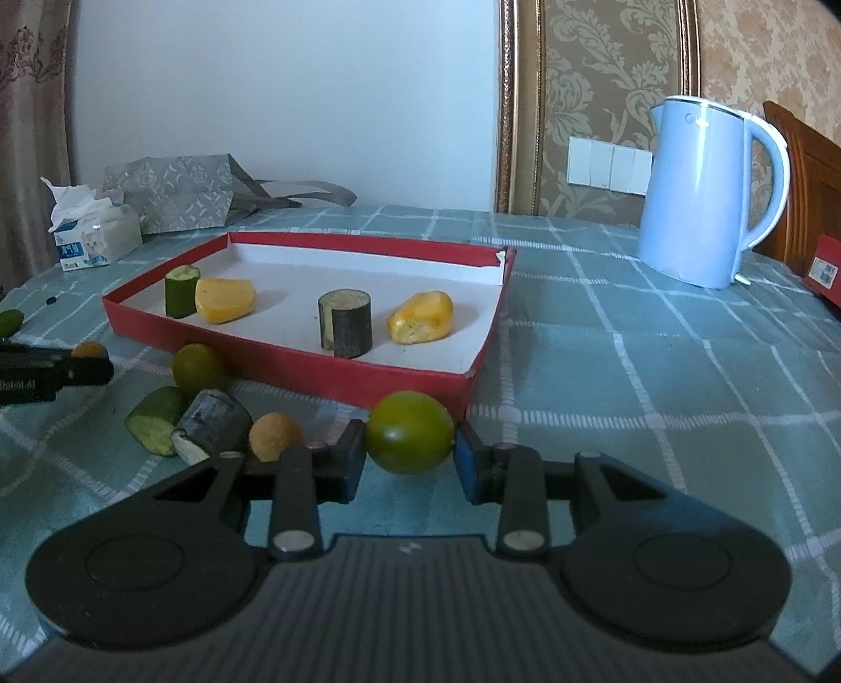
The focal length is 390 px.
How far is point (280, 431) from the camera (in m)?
0.167
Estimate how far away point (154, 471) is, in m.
0.163
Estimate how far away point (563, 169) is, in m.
0.639
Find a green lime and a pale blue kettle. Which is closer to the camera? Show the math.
Green lime: pixel (410, 432), depth ≈ 12.7 cm
Pale blue kettle: pixel (696, 233), depth ≈ 37.0 cm
Compare the depths: 12.7 < 37.0
Answer: green lime
